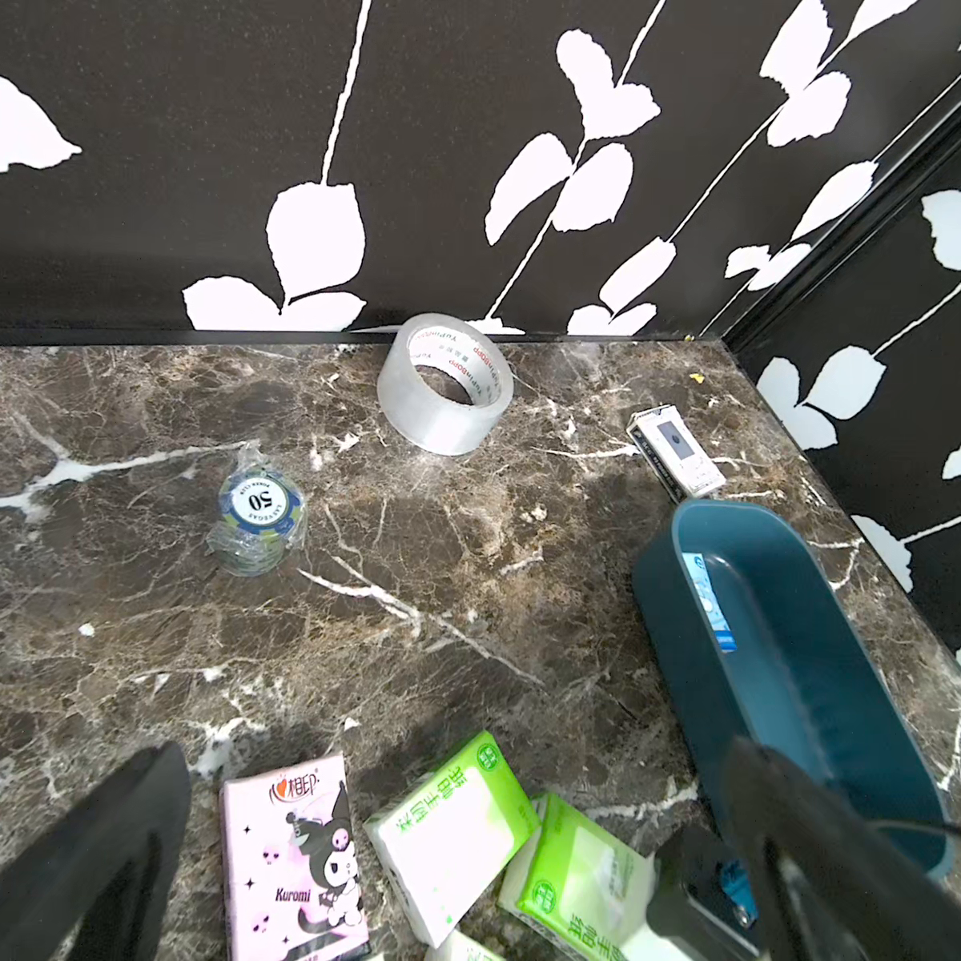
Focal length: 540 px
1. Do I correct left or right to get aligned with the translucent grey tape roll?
left
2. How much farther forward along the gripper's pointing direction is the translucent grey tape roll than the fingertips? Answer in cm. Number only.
30.5
